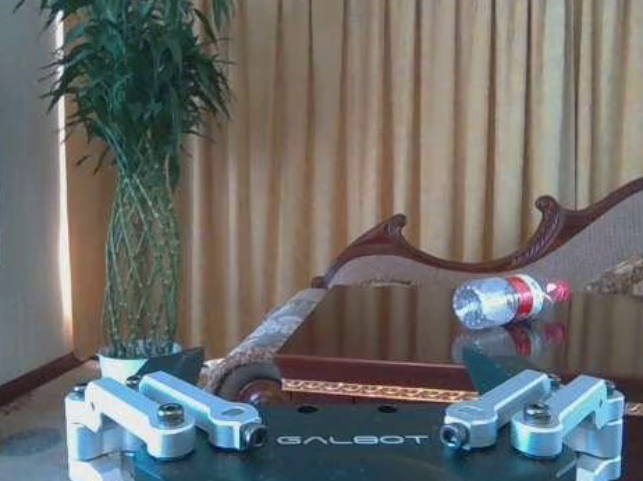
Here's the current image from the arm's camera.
Q1. please estimate depth for the surface at (x=139, y=268)
(Unit: m)
A1. roughly 2.23 m

Q2. Compute the depth of the surface at (x=205, y=305) in camera coordinates. (Unit: m)
A2. roughly 2.85 m

Q3. Which sits closer to the camera, the surface at (x=18, y=124) or the surface at (x=418, y=323), in this frame?
A3. the surface at (x=418, y=323)

Q4. When you look at this photo, can you tell me which of the two, the surface at (x=389, y=238) or the surface at (x=455, y=223), is positioned farther away from the camera that took it?
A4. the surface at (x=455, y=223)

Q5. I need the actual distance from the surface at (x=18, y=124) to the surface at (x=205, y=305), not the on-screen one. (Unit: m)
A5. roughly 1.26 m

Q6. Range to the surface at (x=235, y=353) in m?
A6. roughly 1.34 m

Q7. How much is the distance from the surface at (x=139, y=268) to the surface at (x=235, y=353) in m?
A7. roughly 1.05 m

